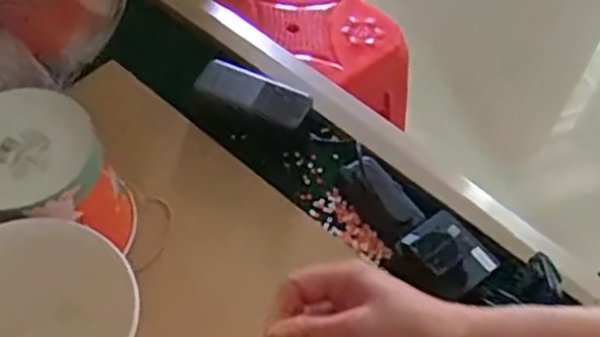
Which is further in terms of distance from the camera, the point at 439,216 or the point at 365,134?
the point at 365,134

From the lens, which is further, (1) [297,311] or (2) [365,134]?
(2) [365,134]

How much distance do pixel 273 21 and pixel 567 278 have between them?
2.173ft

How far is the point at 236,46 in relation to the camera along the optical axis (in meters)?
0.843

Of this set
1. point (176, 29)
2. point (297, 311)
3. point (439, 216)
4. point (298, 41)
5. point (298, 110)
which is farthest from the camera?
point (298, 41)

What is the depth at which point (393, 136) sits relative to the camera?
778 mm

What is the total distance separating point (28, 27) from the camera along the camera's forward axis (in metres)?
0.732

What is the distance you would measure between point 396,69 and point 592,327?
28.68 inches

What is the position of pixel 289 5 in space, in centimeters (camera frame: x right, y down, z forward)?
(-1.7, -27.5, 115.1)

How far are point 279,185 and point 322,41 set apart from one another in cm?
42.0

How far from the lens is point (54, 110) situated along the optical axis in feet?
1.961

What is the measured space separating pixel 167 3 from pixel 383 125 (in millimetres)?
329

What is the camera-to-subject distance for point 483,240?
2.246ft

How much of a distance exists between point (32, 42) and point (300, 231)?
357 mm

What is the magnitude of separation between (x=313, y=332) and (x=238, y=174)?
0.340m

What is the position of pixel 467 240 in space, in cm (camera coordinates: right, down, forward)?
(16.0, 6.9, 65.9)

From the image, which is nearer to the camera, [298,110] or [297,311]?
[297,311]

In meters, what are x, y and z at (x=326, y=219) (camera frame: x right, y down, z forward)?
(0.028, 0.054, 0.720)

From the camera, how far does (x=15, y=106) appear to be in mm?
590

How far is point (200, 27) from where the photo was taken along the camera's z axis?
0.857 metres

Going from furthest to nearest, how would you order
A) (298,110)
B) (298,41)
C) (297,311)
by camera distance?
(298,41), (298,110), (297,311)

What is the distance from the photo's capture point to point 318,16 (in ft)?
3.711

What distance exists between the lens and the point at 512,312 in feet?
1.325
